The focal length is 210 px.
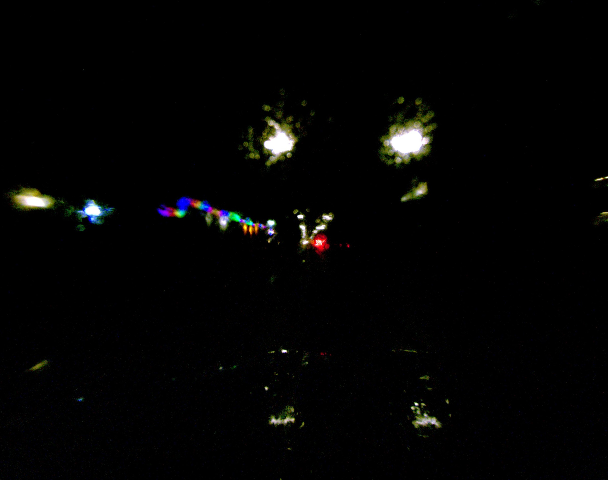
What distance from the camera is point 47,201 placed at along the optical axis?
32.1 feet

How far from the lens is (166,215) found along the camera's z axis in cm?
1671

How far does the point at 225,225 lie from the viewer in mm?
27212

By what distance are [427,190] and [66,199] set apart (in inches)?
1811

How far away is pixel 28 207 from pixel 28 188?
0.93 metres

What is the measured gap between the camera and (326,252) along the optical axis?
28.8m

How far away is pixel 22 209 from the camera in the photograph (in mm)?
8784

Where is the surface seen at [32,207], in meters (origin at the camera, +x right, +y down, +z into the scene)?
(-11.29, -1.44, 8.82)

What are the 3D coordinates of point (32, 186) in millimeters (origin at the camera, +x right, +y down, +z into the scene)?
(-11683, -2382, 9143)

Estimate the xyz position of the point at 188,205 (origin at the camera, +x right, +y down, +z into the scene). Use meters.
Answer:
(-10.29, -3.21, 18.84)

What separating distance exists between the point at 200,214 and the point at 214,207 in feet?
12.8

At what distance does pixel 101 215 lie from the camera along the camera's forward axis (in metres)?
25.7

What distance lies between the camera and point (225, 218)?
2726 centimetres

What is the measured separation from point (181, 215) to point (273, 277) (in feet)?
43.0

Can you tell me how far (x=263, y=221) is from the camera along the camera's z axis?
161 ft

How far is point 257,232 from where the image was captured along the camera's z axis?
4436cm
